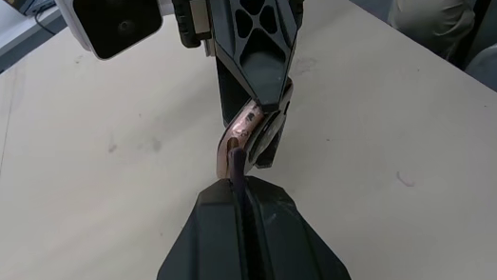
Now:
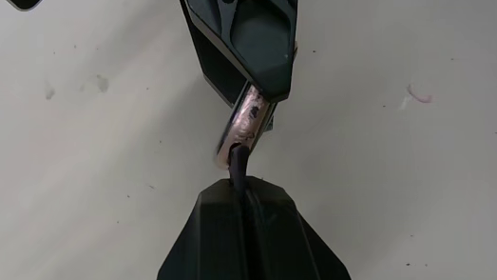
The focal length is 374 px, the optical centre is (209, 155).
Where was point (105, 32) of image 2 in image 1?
[165, 107]
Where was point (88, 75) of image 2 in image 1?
[146, 138]
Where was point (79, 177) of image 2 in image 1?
[122, 215]
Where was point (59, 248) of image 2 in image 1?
[93, 271]
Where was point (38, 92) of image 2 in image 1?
[102, 146]
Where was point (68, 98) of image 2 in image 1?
[126, 153]
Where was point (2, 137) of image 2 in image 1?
[64, 177]
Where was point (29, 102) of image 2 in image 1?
[93, 152]
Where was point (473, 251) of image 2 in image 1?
out of view
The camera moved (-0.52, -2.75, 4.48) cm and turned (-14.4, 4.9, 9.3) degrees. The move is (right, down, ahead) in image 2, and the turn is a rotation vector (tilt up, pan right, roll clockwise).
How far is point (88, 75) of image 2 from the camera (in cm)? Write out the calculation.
Match in image 1: (146, 138)
Lens distortion: small
Corrected for the turn = (146, 138) rotated by (14.4, -4.9, -9.3) degrees = (99, 54)
Shift in y = 54 - 75 = -21 px
Pixels from centre = 54 - 155 = -101 px
Depth = (focal length * move down - pixels from centre * move ahead) / shift = (374 * (-2.75) - (-101) * 4.48) / (-21) = (-1028.5 - (-452.48)) / (-21) = -576.02 / (-21) = 27.4 cm
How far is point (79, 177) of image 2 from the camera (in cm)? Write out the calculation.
Match in image 1: (122, 215)
Lens distortion: small
Corrected for the turn = (122, 215) rotated by (14.4, -4.9, -9.3) degrees = (92, 137)
Shift in y = 137 - 177 = -40 px
Pixels from centre = 137 - 155 = -18 px
Depth = (focal length * move down - pixels from centre * move ahead) / shift = (374 * (-2.75) - (-18) * 4.48) / (-40) = (-1028.5 - (-80.64)) / (-40) = -947.86 / (-40) = 23.7 cm
